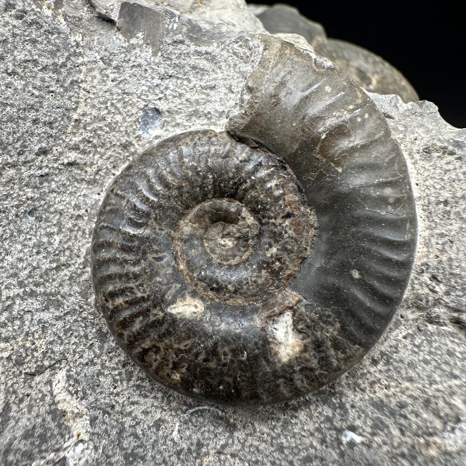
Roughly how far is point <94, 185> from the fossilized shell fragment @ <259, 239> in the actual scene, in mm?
24
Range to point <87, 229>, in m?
0.080
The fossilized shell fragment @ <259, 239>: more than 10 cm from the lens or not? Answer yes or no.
no
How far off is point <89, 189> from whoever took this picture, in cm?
8.0
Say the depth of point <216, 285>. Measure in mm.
72
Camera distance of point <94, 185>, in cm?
8.0
